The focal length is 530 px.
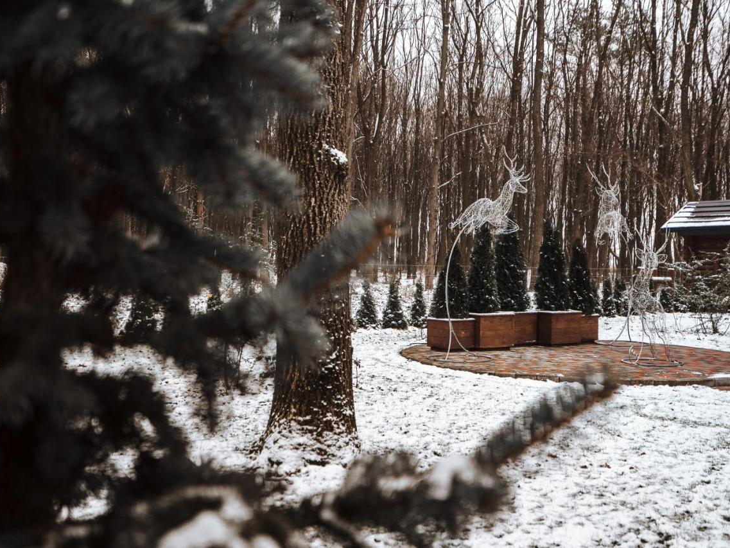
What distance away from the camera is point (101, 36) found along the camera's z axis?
55 centimetres

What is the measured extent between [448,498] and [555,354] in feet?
30.2

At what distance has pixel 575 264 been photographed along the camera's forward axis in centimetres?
1163

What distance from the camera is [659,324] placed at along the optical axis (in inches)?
554

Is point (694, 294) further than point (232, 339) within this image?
Yes

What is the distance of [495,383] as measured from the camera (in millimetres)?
6827

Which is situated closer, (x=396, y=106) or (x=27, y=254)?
(x=27, y=254)

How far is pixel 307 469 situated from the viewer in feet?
12.4

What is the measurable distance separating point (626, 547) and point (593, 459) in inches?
53.1

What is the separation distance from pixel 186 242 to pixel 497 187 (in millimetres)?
27239

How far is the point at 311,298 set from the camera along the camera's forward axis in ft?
2.24

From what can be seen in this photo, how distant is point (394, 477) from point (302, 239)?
336cm

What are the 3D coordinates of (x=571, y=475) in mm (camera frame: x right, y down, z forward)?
(1546, 1507, 3979)

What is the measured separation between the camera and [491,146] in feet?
88.7

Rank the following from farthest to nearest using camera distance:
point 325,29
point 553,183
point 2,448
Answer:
point 553,183, point 325,29, point 2,448

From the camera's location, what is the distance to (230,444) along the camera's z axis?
173 inches

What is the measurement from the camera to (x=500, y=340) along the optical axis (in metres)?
9.91

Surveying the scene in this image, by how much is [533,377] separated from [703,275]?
10391 mm

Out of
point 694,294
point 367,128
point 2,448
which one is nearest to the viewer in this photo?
point 2,448

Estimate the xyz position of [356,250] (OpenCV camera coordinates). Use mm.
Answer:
(-11, -27, 633)

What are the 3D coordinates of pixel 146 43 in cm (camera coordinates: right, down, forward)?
(-22, -24, 55)

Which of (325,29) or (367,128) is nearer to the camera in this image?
(325,29)

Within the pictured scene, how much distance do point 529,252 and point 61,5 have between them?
2874 cm
